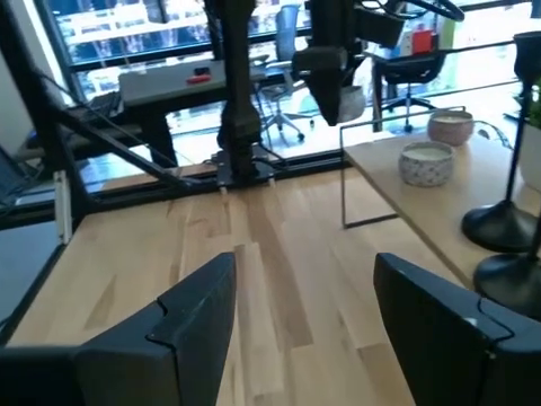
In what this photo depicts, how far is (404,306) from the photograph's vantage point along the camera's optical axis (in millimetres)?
86

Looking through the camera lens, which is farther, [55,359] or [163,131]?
[163,131]

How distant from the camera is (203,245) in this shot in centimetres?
64.6

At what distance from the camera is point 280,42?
354.4 cm

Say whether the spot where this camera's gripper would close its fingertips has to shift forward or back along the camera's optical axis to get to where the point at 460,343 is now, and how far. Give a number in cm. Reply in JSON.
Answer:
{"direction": "back", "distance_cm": 4.4}

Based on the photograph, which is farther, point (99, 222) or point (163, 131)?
point (163, 131)

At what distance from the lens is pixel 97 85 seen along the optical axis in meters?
3.667

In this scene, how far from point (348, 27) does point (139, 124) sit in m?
0.892

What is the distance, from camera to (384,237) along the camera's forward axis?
23.58 inches

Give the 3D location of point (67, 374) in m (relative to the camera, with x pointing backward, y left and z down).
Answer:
(-0.035, 0.020, 0.017)

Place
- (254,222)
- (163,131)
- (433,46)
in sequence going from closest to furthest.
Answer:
(254,222) → (163,131) → (433,46)

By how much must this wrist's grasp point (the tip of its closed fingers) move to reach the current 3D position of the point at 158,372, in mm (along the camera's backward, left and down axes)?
(57, 29, 5)

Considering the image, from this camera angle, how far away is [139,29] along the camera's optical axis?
347.7 centimetres

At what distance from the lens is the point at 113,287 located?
1.900ft

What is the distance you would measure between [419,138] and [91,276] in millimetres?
572

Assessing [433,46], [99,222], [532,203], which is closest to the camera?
[532,203]

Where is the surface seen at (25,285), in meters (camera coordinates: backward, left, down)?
(-0.619, 0.414, 0.140)

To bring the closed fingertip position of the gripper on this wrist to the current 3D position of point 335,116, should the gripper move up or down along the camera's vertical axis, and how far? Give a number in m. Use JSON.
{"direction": "up", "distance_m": 0.128}

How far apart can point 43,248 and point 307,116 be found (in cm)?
337.1

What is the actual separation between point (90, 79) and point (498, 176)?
3.992 metres

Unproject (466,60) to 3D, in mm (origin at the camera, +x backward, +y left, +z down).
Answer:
(-3621, -1971, -1437)

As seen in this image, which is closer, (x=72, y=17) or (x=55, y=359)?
(x=55, y=359)

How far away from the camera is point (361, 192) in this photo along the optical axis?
736 millimetres

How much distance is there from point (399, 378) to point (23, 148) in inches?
46.29

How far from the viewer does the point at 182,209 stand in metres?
0.773

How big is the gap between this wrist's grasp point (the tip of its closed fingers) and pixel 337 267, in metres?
0.455

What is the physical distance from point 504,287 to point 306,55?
0.963 ft
